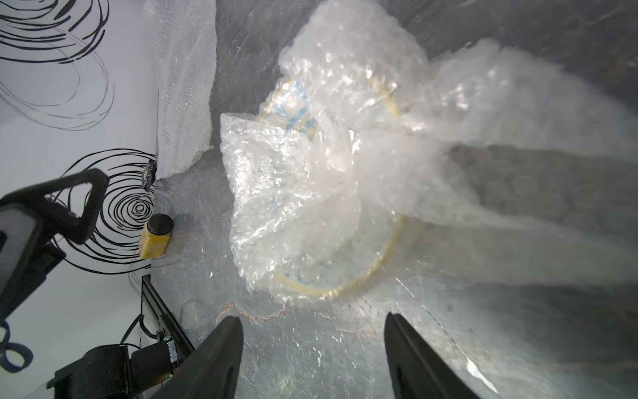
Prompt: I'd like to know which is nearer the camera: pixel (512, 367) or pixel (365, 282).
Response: pixel (512, 367)

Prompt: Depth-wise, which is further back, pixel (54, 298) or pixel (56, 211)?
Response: pixel (54, 298)

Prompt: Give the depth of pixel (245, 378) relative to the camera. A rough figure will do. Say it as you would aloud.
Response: twenty-seven centimetres

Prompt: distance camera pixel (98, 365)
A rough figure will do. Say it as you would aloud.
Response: thirty-four centimetres

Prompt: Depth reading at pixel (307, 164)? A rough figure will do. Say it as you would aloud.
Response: fourteen centimetres

